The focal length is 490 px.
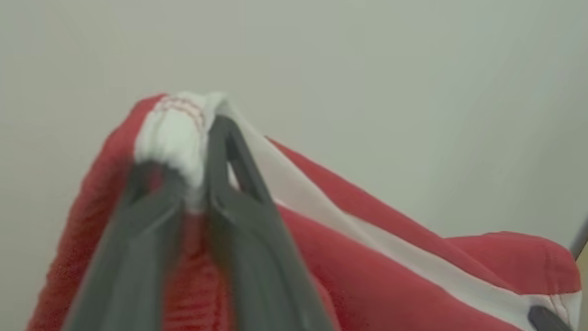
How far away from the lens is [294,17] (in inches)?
17.76

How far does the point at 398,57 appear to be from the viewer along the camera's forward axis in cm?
58.8

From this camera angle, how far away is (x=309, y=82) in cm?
49.9

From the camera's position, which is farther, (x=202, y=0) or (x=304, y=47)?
(x=304, y=47)

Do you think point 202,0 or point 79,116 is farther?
point 202,0

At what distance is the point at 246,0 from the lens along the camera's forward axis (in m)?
0.40

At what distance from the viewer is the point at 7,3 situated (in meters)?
0.27

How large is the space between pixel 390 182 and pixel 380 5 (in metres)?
0.23

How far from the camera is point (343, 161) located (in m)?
0.58

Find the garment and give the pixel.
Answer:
(403, 326)

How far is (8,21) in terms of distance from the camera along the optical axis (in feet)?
0.89

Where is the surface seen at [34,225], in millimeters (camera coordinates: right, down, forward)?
(-190, 47, 333)

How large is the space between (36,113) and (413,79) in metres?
0.45

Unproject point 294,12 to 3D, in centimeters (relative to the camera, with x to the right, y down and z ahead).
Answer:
(0.1, -14.1, 44.8)

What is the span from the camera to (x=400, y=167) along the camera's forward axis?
26.37 inches

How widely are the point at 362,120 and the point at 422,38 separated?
0.403 ft

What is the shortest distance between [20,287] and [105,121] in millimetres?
143
